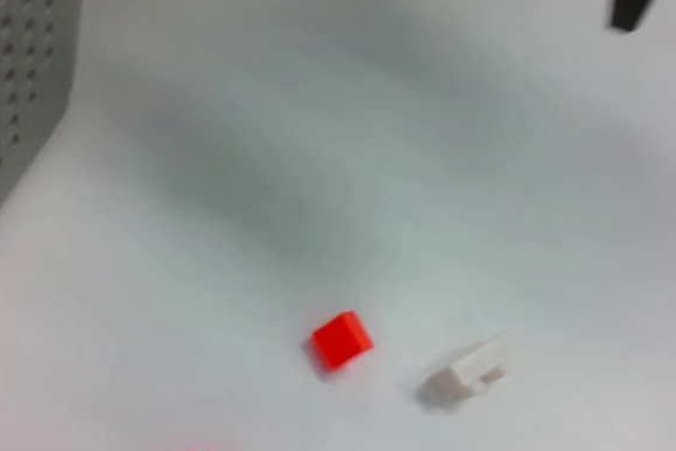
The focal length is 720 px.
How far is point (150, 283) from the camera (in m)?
0.251
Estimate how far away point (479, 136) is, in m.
0.328
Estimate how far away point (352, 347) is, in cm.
24.9
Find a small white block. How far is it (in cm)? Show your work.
Pixel: (467, 378)
Endpoints: (444, 393), (508, 350)
Apparent size = √((508 − 444)² + (393 − 350)²) = 77 px
Actual size ≈ 2.9 cm
Distance = focal length × actual size ÷ apparent size = 720 × 2.9 ÷ 77 = 27.1 cm
